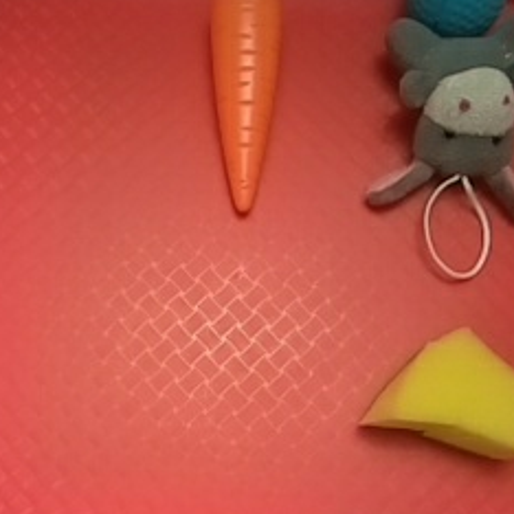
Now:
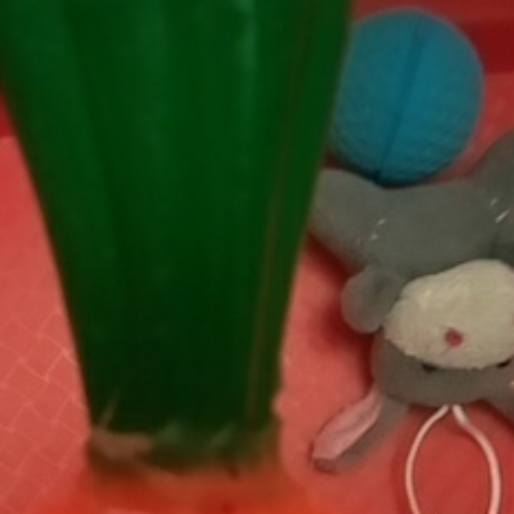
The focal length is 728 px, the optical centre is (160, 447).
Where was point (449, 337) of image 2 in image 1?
[461, 105]
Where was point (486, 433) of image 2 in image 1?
[483, 206]
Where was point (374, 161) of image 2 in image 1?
[434, 14]
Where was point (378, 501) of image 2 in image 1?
[404, 237]
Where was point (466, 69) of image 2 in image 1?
out of view
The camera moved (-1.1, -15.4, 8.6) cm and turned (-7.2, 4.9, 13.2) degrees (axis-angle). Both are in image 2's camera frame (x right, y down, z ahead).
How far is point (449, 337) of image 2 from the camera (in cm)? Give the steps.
Match in image 1: (461, 105)
Lens distortion: too large to triangulate
Depth ≈ 16.4 cm
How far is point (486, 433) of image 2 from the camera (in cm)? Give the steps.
Match in image 1: (483, 206)
Lens distortion: too large to triangulate
Depth ≈ 20.0 cm
